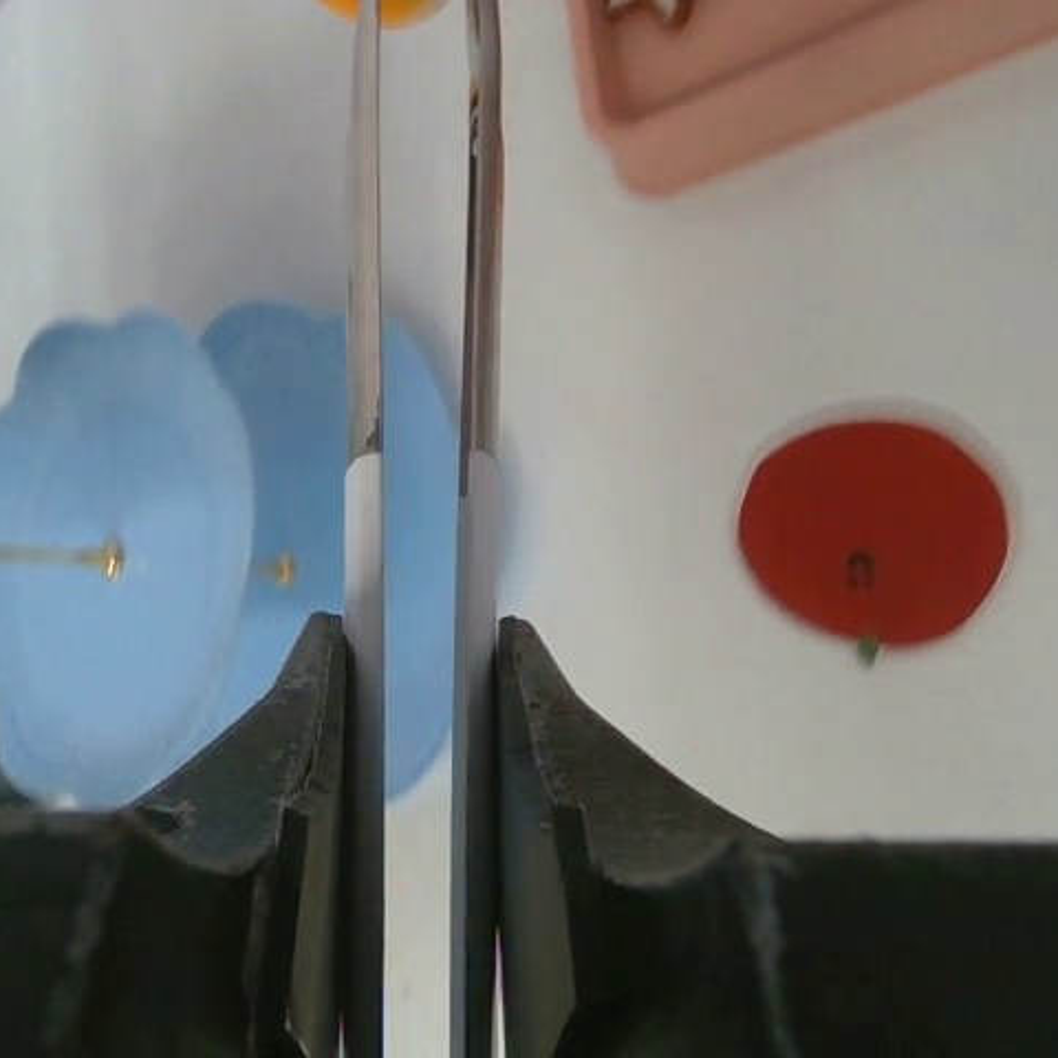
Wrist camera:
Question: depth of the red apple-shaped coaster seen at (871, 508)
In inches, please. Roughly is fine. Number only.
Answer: 13

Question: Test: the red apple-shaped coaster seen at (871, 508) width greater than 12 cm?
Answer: No.

